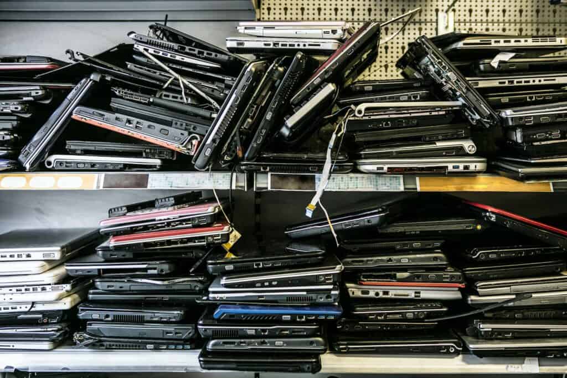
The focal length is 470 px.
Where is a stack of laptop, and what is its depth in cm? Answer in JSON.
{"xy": [149, 274], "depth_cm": 98.0}
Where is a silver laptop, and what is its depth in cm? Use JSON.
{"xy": [424, 165], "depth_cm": 90.8}
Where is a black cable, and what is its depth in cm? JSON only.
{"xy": [483, 308], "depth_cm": 95.6}
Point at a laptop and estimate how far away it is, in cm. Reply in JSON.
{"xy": [140, 128], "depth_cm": 94.4}
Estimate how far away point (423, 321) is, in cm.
96.9
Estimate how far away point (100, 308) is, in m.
0.976
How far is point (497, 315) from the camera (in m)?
0.967
